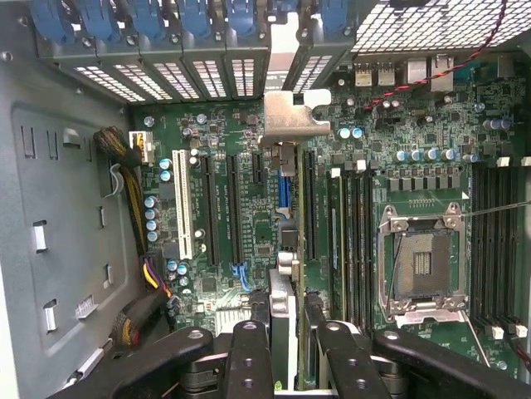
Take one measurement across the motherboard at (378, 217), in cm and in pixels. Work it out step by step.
Physical span ≈ 31.8 cm
Opposite edges: (145, 208), (521, 224)
Span in the image = √((521 - 145)² + (224 - 208)²) = 376 px
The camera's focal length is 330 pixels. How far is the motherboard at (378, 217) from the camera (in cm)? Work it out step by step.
Distance from the camera = focal length × physical span / span in the image = 330 × 31.8 / 376 = 27.9 cm
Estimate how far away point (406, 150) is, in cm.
26.9
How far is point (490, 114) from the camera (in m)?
0.269
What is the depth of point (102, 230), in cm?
21.0
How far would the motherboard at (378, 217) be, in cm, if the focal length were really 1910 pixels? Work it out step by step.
Distance from the camera = focal length × physical span / span in the image = 1910 × 31.8 / 376 = 161.5 cm
